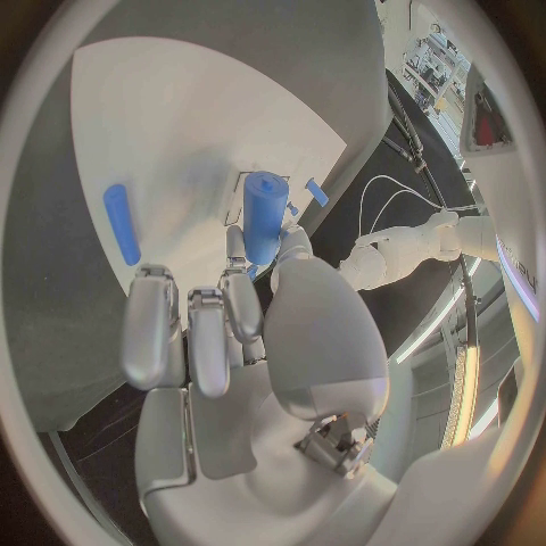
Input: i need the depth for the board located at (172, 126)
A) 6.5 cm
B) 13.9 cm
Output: A
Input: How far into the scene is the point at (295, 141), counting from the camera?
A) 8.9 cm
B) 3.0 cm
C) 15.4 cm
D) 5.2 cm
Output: C
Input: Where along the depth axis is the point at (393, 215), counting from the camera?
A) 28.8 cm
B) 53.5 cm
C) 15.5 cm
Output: B
